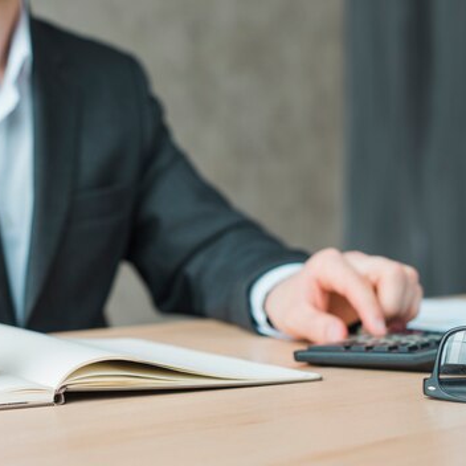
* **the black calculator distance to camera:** 102.1 cm
